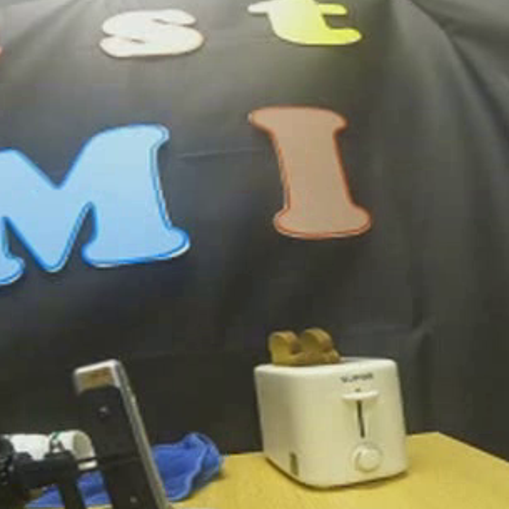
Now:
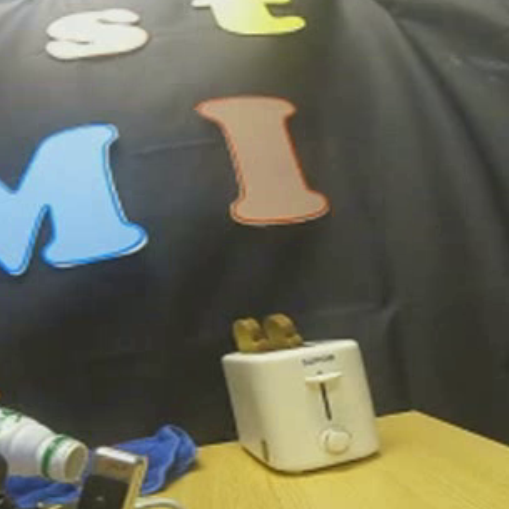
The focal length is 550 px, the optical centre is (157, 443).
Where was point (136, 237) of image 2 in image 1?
[178, 241]
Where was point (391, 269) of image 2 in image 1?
[427, 289]
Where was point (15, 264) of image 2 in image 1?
[53, 260]
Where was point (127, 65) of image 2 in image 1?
[180, 67]
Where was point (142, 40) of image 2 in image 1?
[197, 43]
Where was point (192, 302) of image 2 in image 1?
[228, 310]
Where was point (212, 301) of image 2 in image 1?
[248, 309]
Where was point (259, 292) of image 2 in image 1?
[295, 304]
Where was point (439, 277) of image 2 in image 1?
[474, 301]
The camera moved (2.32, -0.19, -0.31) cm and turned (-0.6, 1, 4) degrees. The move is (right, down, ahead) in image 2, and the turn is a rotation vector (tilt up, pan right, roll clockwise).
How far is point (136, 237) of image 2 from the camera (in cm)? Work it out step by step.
Same point in image 1: (178, 241)
Lens distortion: too large to triangulate
Estimated depth: about 71.4 cm
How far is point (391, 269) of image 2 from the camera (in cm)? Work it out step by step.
Same point in image 1: (427, 289)
Lens distortion: too large to triangulate
Estimated depth: about 70.7 cm
